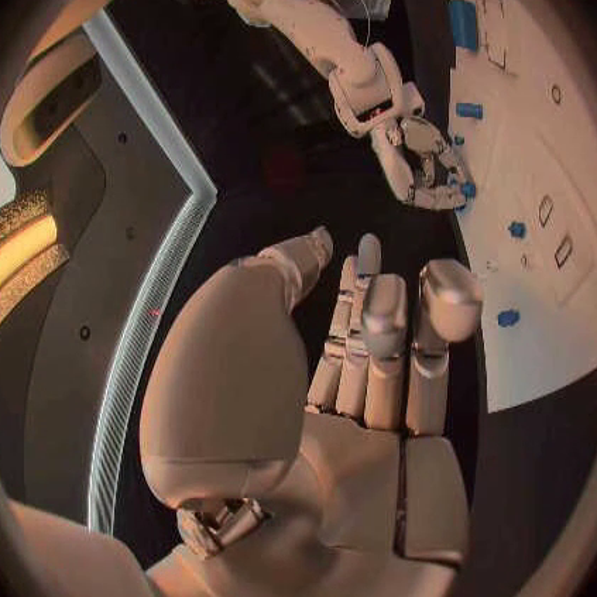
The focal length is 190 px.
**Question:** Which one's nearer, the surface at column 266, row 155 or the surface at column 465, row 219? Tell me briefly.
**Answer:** It's the surface at column 465, row 219.

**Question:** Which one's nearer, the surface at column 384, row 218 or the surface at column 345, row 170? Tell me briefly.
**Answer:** It's the surface at column 384, row 218.

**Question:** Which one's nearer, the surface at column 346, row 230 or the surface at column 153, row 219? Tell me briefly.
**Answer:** It's the surface at column 346, row 230.

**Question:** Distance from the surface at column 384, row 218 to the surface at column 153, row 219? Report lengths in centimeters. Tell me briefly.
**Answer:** I'd say 145.4 cm.

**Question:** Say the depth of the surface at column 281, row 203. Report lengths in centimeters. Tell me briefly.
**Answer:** 106.1 cm.

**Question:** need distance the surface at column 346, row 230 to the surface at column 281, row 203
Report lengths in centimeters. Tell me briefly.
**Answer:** It's about 44.0 cm.

